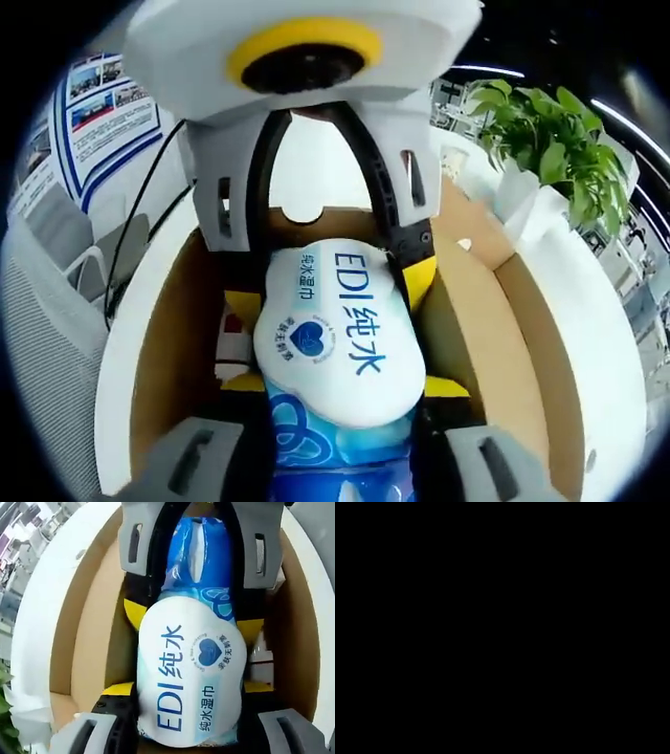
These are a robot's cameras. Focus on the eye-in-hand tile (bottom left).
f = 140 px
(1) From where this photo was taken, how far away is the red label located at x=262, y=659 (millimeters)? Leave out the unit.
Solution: 118
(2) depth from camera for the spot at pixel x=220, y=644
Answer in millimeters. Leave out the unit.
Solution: 85
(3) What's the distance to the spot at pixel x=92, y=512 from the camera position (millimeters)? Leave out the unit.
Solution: 443
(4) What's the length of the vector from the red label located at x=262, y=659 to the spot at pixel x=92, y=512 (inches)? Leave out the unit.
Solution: 31.8
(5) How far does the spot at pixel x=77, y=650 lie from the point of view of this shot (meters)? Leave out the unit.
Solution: 0.182
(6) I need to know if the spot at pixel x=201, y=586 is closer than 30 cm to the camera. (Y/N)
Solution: Y
